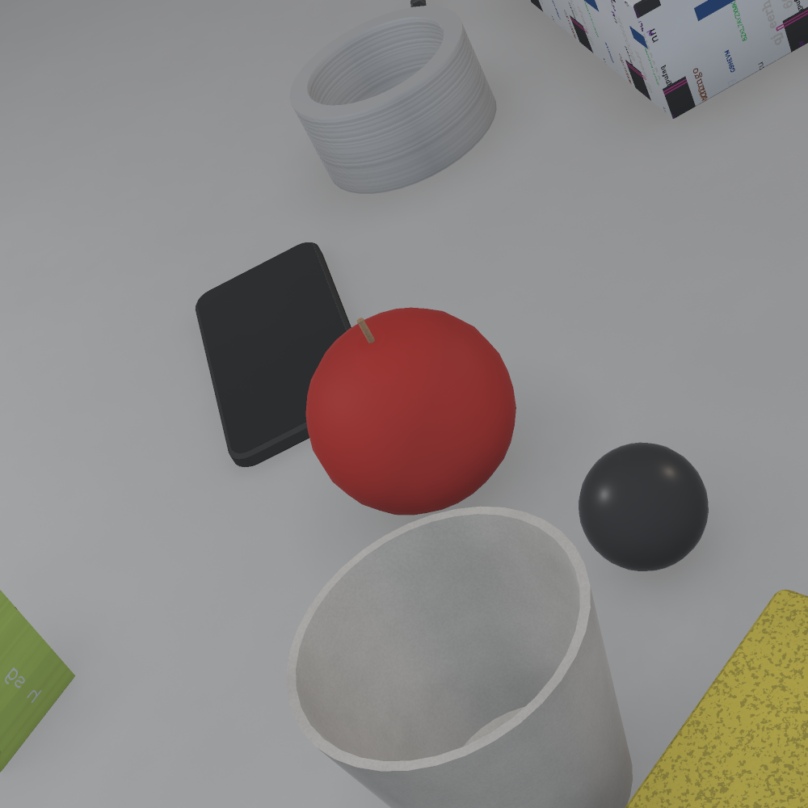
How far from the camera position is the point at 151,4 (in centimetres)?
110.1

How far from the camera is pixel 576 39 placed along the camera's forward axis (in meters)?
0.80

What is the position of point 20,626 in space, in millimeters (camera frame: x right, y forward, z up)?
(-144, 572, -84)

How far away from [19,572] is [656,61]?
36.4 centimetres

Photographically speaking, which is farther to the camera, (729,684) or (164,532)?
(164,532)

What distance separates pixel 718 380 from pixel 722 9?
20.9cm

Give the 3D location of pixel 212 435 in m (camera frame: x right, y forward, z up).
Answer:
(-0.085, 0.677, -0.014)

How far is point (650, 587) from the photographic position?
509 mm

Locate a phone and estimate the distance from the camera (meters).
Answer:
(269, 348), 0.694 meters

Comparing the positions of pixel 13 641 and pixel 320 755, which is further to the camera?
pixel 13 641

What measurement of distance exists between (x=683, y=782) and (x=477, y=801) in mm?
59

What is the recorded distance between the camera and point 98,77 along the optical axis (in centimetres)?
103.9

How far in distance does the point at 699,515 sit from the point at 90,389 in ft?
1.18

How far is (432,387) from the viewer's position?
534 millimetres

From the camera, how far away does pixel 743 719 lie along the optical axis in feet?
1.39

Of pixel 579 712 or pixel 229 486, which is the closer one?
pixel 579 712

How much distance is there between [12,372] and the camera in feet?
2.60

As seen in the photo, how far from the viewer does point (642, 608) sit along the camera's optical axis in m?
0.50
